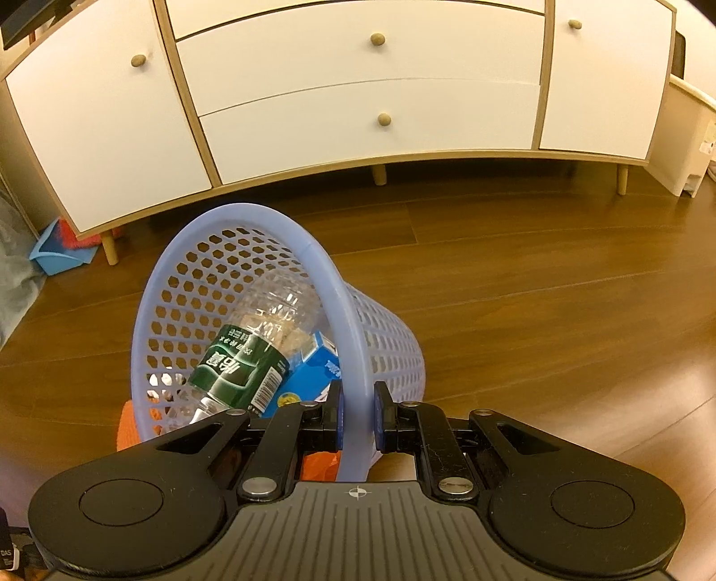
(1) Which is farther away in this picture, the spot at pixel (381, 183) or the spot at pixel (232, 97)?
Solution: spot at pixel (381, 183)
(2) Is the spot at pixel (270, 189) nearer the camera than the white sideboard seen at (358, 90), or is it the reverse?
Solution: white sideboard seen at (358, 90)
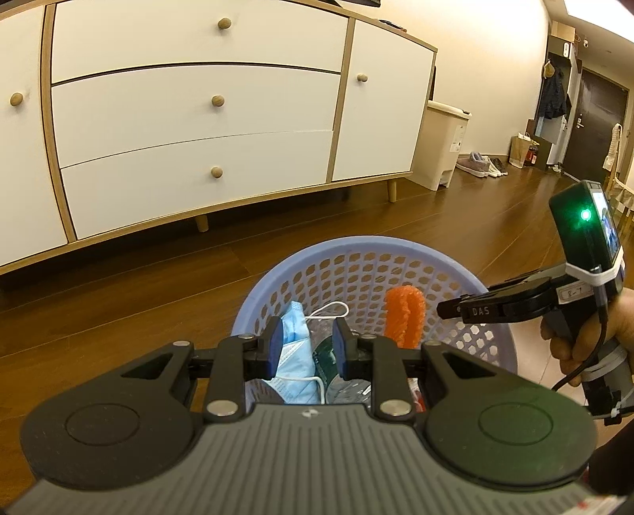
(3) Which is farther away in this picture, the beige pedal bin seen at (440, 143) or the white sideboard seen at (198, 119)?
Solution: beige pedal bin
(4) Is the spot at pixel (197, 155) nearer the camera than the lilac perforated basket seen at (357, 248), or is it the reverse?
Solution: lilac perforated basket seen at (357, 248)
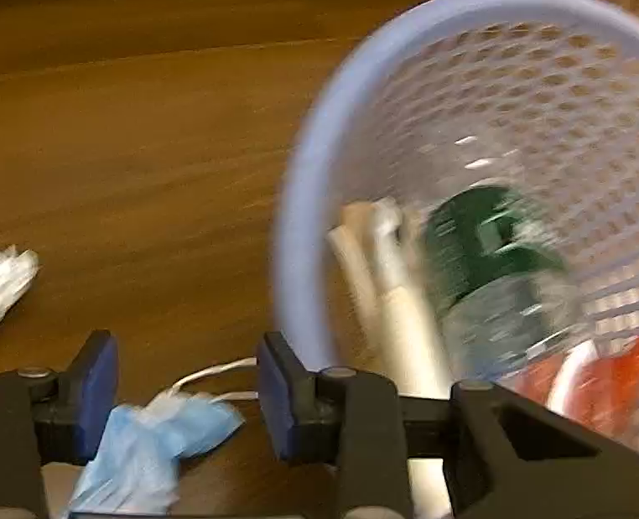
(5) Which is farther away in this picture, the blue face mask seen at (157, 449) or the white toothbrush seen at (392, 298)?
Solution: blue face mask
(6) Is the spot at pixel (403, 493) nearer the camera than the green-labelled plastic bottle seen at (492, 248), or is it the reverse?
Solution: spot at pixel (403, 493)
